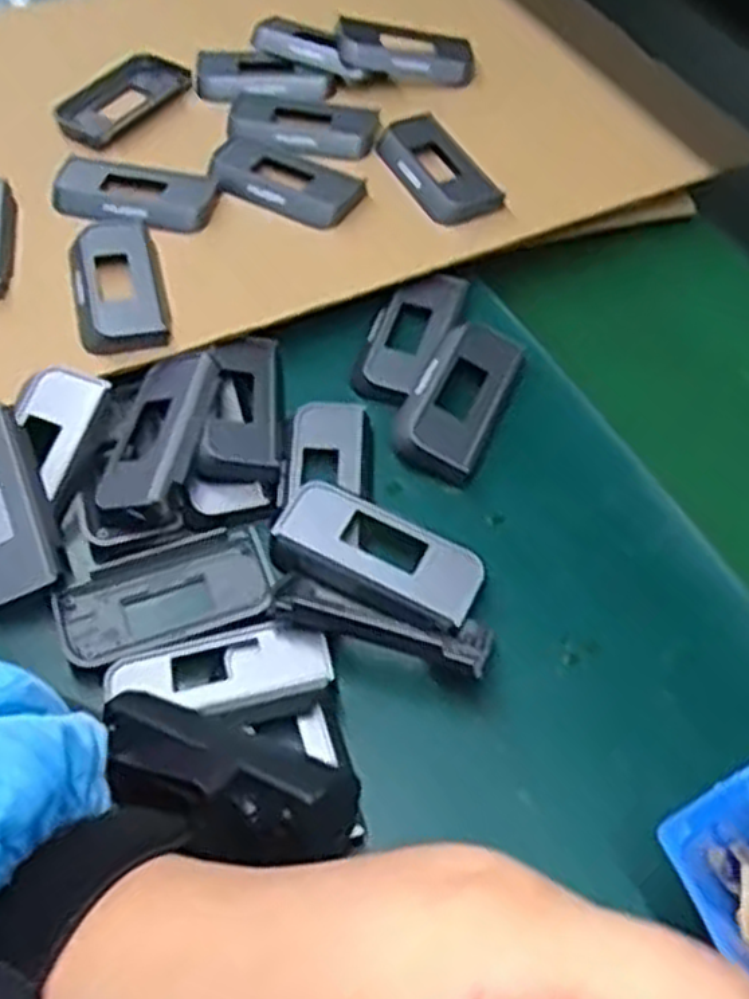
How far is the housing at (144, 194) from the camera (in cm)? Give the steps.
Edges: (53, 184), (213, 207)
Actual span ≈ 7.6 cm
Apparent span = √((213 − 53)² + (207 − 184)²) = 162 px
Focal length ≈ 1020 px
Distance from the camera = focal length × actual span / apparent span = 1020 × 7.6 / 162 = 47.9 cm
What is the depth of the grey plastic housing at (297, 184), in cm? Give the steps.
Edges: (213, 156), (352, 210)
Actual span ≈ 7.2 cm
Apparent span = √((352 − 213)² + (210 − 156)²) = 149 px
Distance from the camera = focal length × actual span / apparent span = 1020 × 7.2 / 149 = 49.3 cm
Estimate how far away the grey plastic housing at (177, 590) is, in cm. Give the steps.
Edges: (59, 631), (269, 563)
Actual span ≈ 7.9 cm
Apparent span = √((269 − 59)² + (631 − 563)²) = 221 px
Distance from the camera = focal length × actual span / apparent span = 1020 × 7.9 / 221 = 36.5 cm
